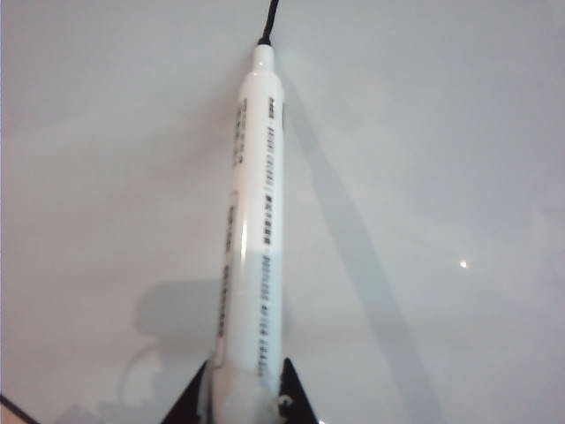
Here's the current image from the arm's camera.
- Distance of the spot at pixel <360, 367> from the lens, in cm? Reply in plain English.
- 19 cm or so.
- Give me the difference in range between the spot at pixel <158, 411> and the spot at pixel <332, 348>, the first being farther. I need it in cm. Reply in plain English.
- Something like 8 cm.
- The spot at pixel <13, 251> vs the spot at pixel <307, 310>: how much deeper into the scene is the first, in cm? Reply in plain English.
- My estimate is 8 cm.
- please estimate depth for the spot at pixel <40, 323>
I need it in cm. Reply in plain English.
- Its depth is about 30 cm.
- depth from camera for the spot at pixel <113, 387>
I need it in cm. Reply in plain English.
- About 29 cm from the camera.
